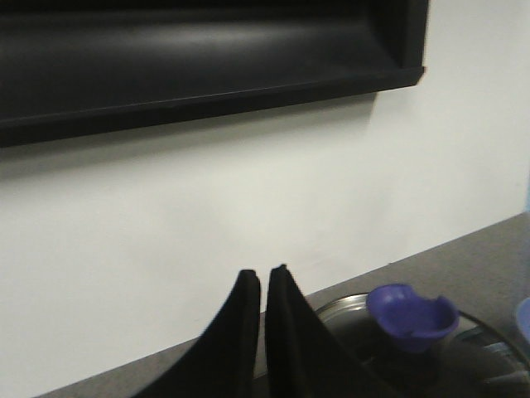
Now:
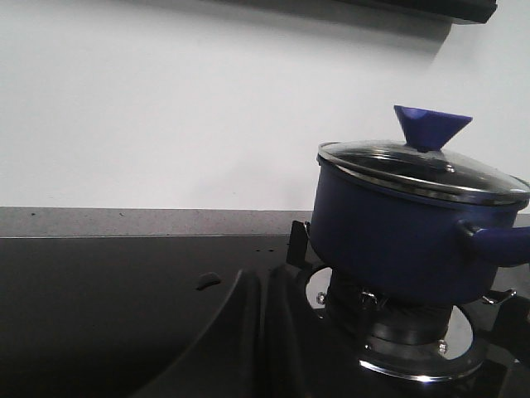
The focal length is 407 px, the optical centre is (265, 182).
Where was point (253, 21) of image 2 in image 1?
[167, 149]
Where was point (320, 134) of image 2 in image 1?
[271, 232]
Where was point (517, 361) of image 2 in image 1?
out of view
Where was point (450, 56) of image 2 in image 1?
[384, 112]
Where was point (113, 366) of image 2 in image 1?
out of view
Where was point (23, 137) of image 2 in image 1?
out of view
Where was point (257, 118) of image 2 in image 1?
[198, 243]
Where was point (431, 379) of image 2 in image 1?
out of view
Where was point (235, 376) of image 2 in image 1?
on the gripper
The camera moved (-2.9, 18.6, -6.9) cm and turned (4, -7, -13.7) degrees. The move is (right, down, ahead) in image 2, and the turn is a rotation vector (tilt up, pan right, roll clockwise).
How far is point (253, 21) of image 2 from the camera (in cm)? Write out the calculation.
Same point in image 1: (167, 149)
Lens distortion: small
With the camera's turn undone = (167, 149) rotated by (-4, 7, 13.7) degrees = (225, 162)
Disparity in y = 162 - 21 = 141 px
Pixels from centre = 162 - 182 = -20 px
Depth = (focal length * move down - pixels from centre * move ahead) / disparity = (407 * 18.6 - (-20) * (-6.9)) / 141 = (7570.2 - 138) / 141 = 7432.2 / 141 = 52.7 cm
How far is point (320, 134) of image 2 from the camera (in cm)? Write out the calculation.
Same point in image 1: (271, 232)
Lens distortion: small
With the camera's turn undone = (271, 232) rotated by (-4, 7, 13.7) degrees = (305, 267)
Disparity in y = 267 - 134 = 133 px
Pixels from centre = 267 - 182 = 85 px
Depth = (focal length * move down - pixels from centre * move ahead) / disparity = (407 * 18.6 - 85 * (-6.9)) / 133 = (7570.2 - (-586.5)) / 133 = 8156.7 / 133 = 61.3 cm
